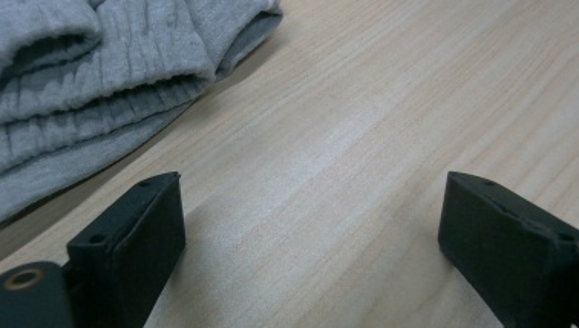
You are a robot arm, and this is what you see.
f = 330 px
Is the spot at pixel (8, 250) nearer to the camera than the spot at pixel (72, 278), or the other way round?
The spot at pixel (72, 278).
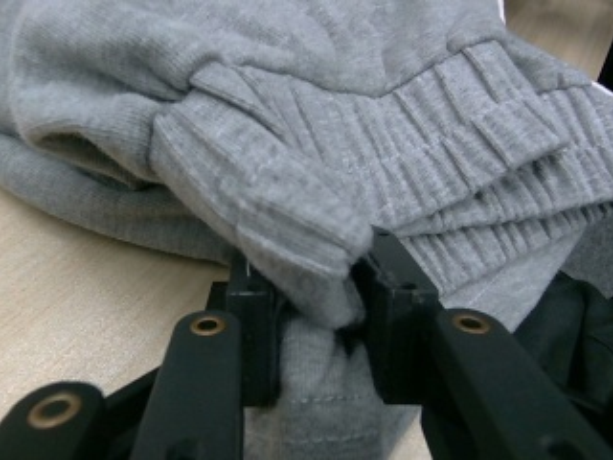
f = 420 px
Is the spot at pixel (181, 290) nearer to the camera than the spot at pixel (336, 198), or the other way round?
The spot at pixel (336, 198).
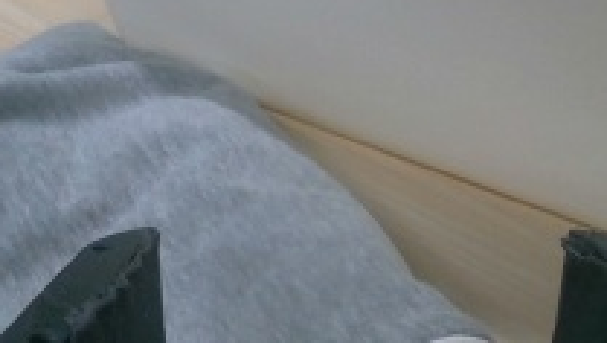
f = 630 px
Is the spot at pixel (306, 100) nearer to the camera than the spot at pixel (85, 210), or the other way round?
The spot at pixel (85, 210).
